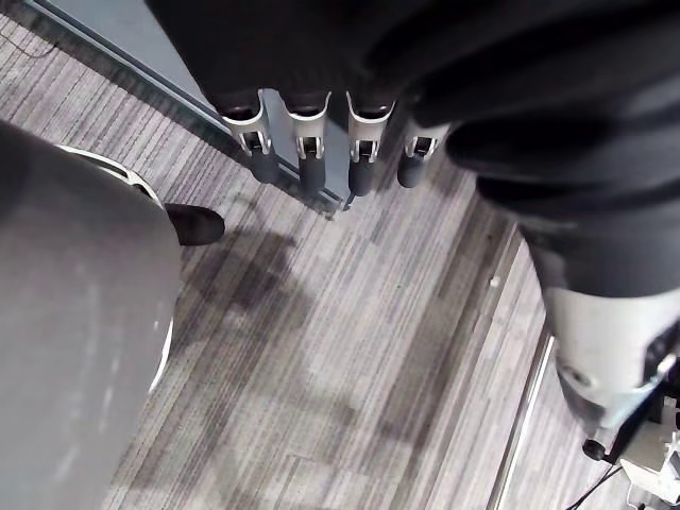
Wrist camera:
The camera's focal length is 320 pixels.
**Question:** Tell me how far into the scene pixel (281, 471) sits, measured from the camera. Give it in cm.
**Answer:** 63.0 cm

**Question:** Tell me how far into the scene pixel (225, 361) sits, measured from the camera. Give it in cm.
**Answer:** 58.7 cm

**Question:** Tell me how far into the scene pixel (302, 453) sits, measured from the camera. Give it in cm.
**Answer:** 64.8 cm

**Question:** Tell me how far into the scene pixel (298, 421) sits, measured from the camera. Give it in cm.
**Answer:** 64.4 cm

